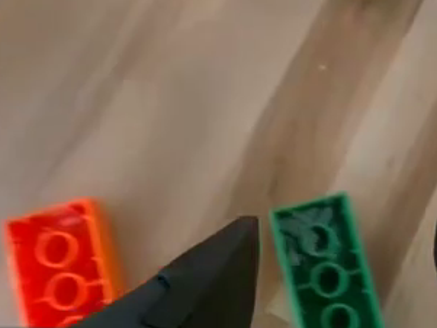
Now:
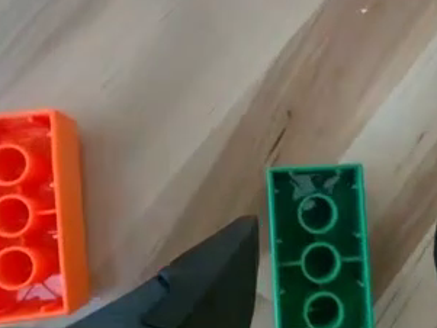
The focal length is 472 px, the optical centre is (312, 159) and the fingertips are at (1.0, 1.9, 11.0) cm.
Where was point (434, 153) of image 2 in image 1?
[405, 172]
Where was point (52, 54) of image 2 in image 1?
[74, 154]
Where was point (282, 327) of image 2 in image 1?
out of view
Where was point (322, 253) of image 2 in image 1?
[328, 271]
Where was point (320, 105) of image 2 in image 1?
[302, 150]
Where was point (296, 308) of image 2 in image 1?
[316, 322]
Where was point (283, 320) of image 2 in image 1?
out of view
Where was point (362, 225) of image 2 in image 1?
[357, 243]
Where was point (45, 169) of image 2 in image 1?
[87, 247]
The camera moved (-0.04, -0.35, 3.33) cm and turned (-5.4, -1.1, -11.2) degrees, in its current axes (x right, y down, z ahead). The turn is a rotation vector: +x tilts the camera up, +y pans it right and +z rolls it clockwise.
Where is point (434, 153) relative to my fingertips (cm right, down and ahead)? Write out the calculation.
Match in image 1: (405, 172)
Lens distortion: small
Corrected for the turn = (405, 172) rotated by (5.4, 1.1, 11.2) degrees = (414, 147)
Disparity in x = 414 − 434 = -20 px
Pixels from centre = 414 − 312 = 102 px
Depth = (focal length × move right − pixels from centre × move ahead) / disparity = (472 × (-0.04) − 102 × 3.33) / (-20) = (-18.88 − 339.66) / (-20) = -358.54 / (-20) = 17.9 cm
Right of the camera = (x − centre x) × depth / focal length = (434 − 312) × 17.9 / 472 = 4.6 cm
Down from the camera = (y − centre y) × depth / focal length = (153 − 159) × 17.9 / 472 = -0.2 cm
Offset = (right, down, depth) − fingertips = (4.6, -0.2, 17.9) − (1.0, 1.9, 11.0) = (3.6, -2.1, 6.9) cm
If I closed now, would that point be between the fingertips? no
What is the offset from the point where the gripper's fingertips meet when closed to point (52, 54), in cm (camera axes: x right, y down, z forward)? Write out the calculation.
Match in image 1: (74, 154)
Lens distortion: small
Corrected for the turn = (74, 154) rotated by (5.4, 1.1, 11.2) degrees = (93, 64)
Disparity in x = 93 − 52 = 41 px
Pixels from centre = 93 − 312 = -219 px
Depth = (focal length × move right − pixels from centre × move ahead) / disparity = (472 × (-0.04) − (-219) × 3.33) / 41 = (-18.88 − (-729.27)) / 41 = 710.39 / 41 = 17.3 cm
Right of the camera = (x − centre x) × depth / focal length = (52 − 312) × 17.3 / 472 = -9.5 cm
Down from the camera = (y − centre y) × depth / focal length = (54 − 159) × 17.3 / 472 = -3.8 cm
Offset = (right, down, depth) − fingertips = (-9.5, -3.8, 17.3) − (1.0, 1.9, 11.0) = (-10.5, -5.7, 6.3) cm
If I closed now, would that point be between the fingertips? no
